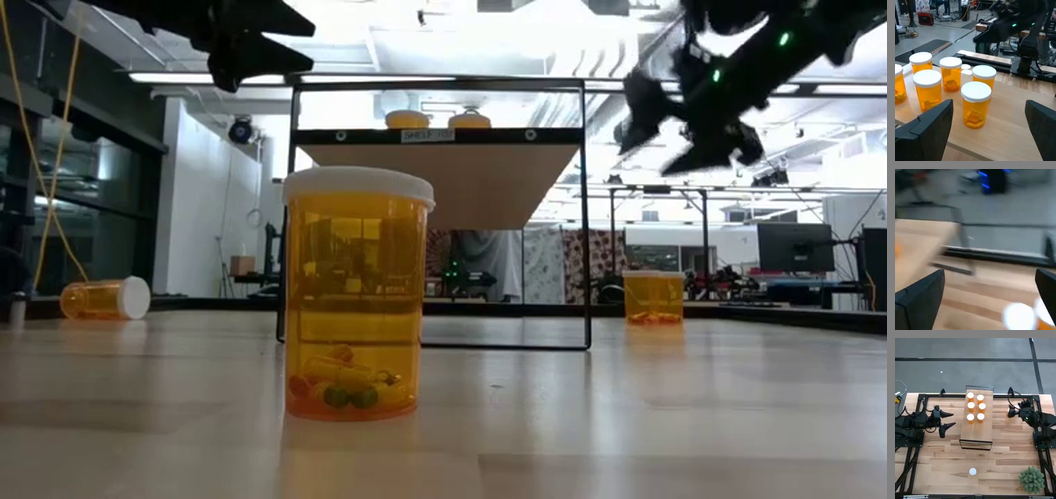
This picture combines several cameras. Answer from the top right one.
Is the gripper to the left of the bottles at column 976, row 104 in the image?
No
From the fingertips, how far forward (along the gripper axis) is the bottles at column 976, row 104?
Approx. 3.3 inches
